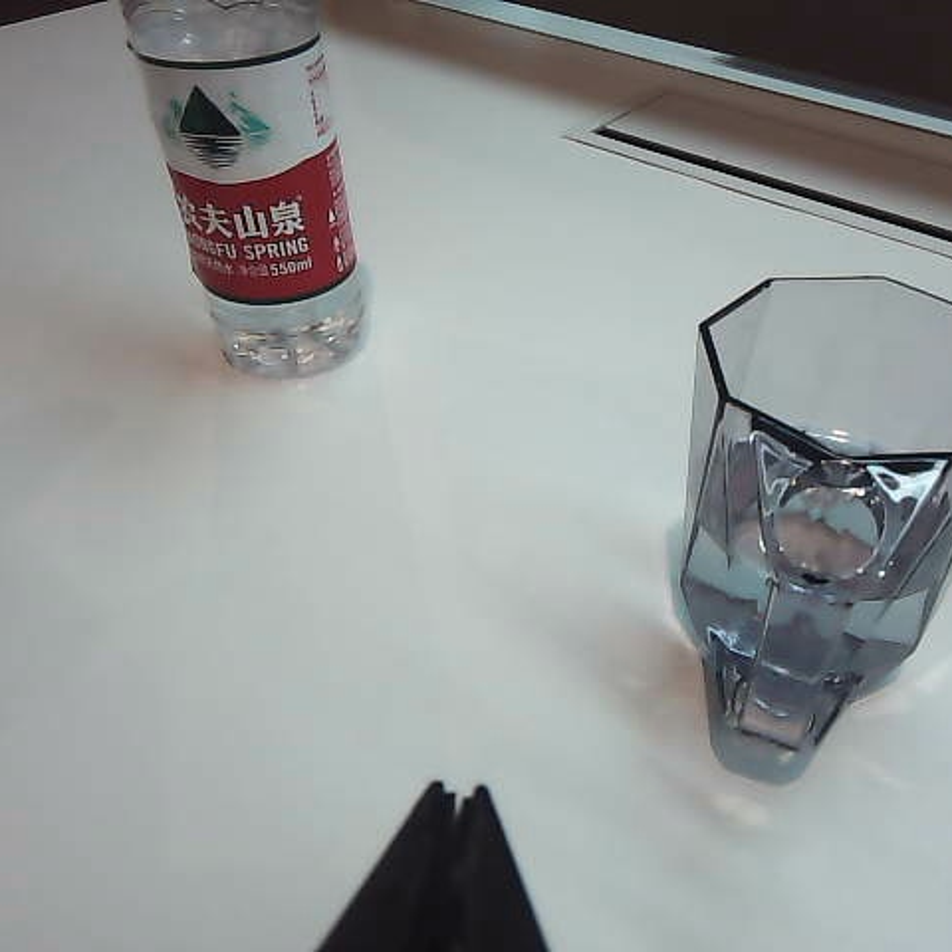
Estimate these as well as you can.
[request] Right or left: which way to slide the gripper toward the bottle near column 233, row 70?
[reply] left
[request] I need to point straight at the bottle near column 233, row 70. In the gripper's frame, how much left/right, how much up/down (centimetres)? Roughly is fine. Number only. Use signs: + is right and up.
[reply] [-10, 4]
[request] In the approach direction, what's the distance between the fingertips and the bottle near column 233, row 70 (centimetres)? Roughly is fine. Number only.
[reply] 26
